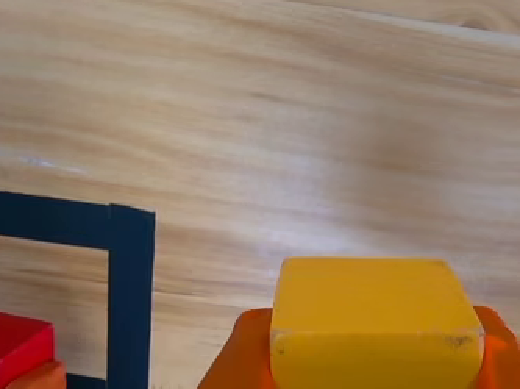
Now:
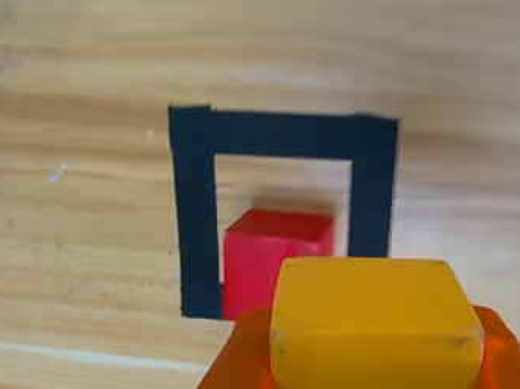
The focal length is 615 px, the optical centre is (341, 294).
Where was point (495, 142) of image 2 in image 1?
[249, 245]
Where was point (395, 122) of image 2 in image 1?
[152, 215]
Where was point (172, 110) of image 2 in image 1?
out of view
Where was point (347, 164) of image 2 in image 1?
[104, 254]
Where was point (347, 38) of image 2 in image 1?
[100, 130]
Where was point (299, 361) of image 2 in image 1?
moved
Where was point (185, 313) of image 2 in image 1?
out of view
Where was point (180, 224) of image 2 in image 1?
out of view
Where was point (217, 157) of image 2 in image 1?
out of view
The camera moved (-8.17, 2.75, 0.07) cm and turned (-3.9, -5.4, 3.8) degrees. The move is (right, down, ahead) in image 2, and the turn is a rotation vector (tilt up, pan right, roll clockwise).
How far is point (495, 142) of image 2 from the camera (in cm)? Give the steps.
Same point in image 1: (249, 245)
Lens distortion: small
Without the rotation = (249, 245) rotated by (3.9, 5.4, -3.8) degrees = (303, 208)
Parallax in x = 303 - 495 = -192 px
Pixels from centre = 303 - 341 = -38 px
Depth = (focal length × move right - pixels from centre × move ahead) / parallax = (615 × (-8.17) - (-38) × 0.07) / (-192) = (-5024.55 - (-2.66)) / (-192) = -5021.89 / (-192) = 26.2 cm
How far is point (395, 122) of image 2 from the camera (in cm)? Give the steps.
Same point in image 1: (152, 215)
Lens distortion: small
Without the rotation = (152, 215) rotated by (3.9, 5.4, -3.8) degrees = (206, 185)
Parallax in x = 206 - 395 = -189 px
Pixels from centre = 206 - 341 = -135 px
Depth = (focal length × move right - pixels from centre × move ahead) / parallax = (615 × (-8.17) - (-135) × 0.07) / (-189) = (-5024.55 - (-9.45)) / (-189) = -5015.1 / (-189) = 26.5 cm
